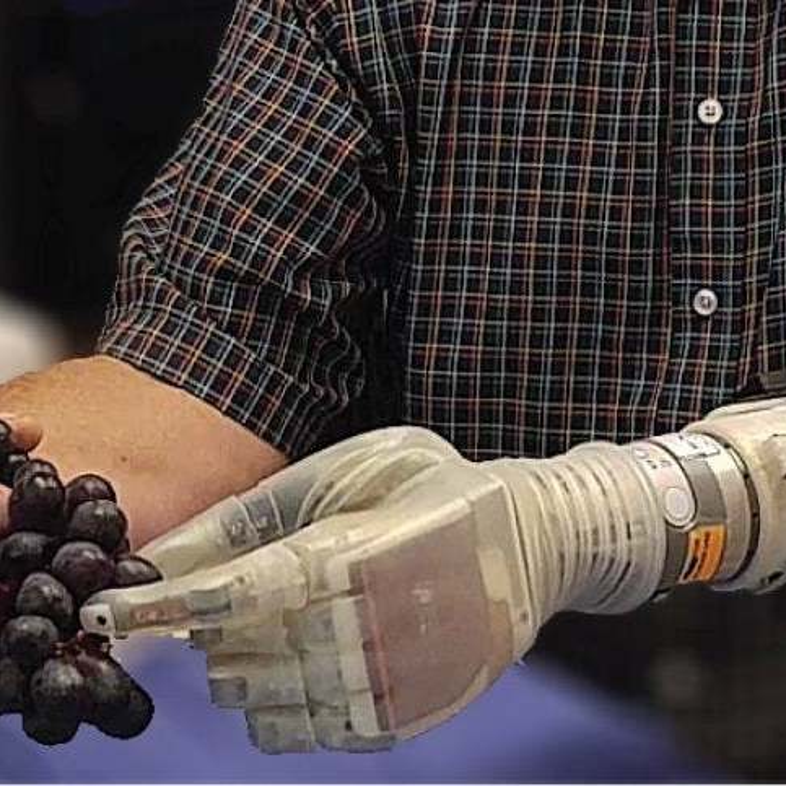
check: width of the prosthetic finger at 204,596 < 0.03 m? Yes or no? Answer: Yes
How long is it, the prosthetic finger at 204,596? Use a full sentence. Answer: The physical length of the prosthetic finger at 204,596 comes to roughly 0.080 m.
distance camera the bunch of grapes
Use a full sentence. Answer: In camera coordinates, the bunch of grapes has a depth of 1.055 m.
